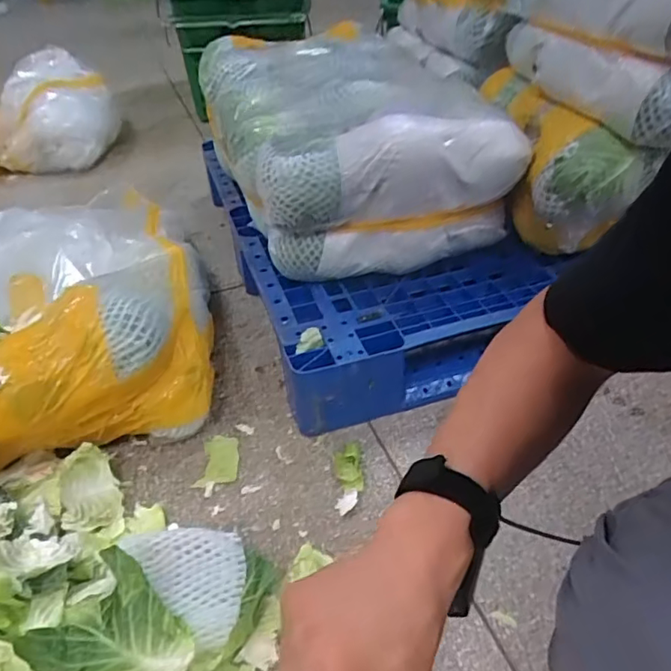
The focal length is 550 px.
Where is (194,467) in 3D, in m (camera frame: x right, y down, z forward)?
(-0.217, 0.203, 0.850)

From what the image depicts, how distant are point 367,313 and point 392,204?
176 millimetres

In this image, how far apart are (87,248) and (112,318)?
0.279 metres

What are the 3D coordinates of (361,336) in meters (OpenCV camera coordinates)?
(0.040, 0.002, 0.861)

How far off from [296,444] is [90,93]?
3.543ft

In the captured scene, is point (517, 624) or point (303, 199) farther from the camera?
point (303, 199)

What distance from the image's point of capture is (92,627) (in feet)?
2.054

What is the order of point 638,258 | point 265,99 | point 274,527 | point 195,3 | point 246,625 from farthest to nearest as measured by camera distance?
point 195,3 → point 265,99 → point 274,527 → point 246,625 → point 638,258

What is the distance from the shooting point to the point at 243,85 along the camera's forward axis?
2.937ft

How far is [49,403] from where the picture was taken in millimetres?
722

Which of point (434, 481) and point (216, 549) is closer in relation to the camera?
point (434, 481)

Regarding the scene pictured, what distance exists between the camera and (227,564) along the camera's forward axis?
2.265 ft

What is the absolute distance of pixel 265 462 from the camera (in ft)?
2.828

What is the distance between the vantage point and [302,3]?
50.05 inches

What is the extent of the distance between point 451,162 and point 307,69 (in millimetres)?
282

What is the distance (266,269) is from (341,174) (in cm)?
27.4

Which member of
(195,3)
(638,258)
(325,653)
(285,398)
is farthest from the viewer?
(195,3)

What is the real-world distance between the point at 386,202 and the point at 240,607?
58.1cm

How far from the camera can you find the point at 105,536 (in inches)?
29.78

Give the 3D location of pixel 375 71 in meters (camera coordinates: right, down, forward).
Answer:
(0.064, -0.420, 0.880)

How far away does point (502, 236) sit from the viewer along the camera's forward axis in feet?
3.097

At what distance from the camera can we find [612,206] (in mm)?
776

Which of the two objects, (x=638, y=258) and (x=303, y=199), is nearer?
(x=638, y=258)
